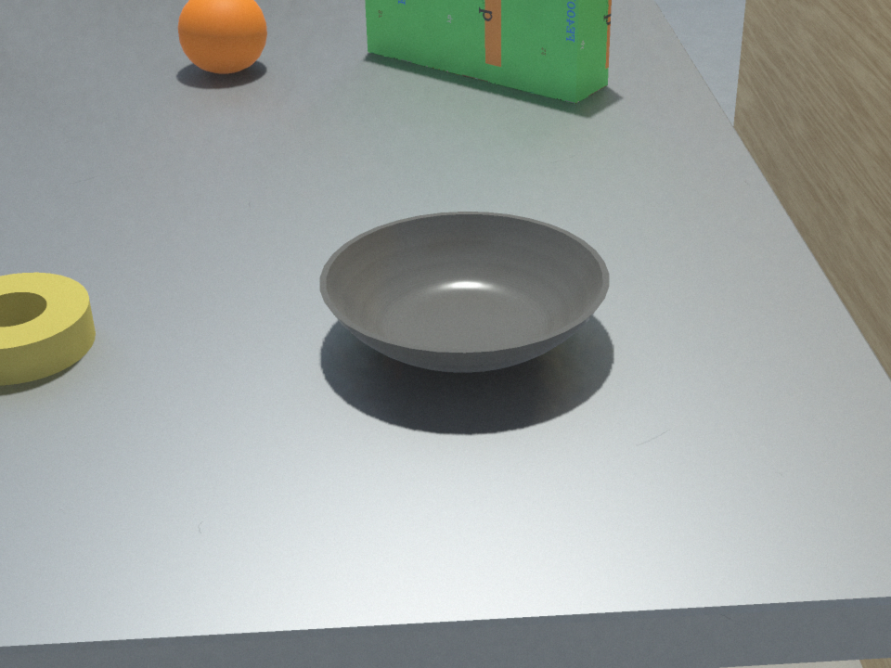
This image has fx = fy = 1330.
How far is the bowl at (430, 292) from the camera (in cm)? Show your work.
True span ≈ 12.8 cm
Opposite edges: (320, 292), (606, 292)
Span in the image = 606 − 320 = 286 px
Depth = focal length × true span ÷ span in the image = 1330 × 12.8 ÷ 286 = 59.5 cm
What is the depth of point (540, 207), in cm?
73.8
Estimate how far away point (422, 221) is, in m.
0.66
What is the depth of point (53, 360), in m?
0.60
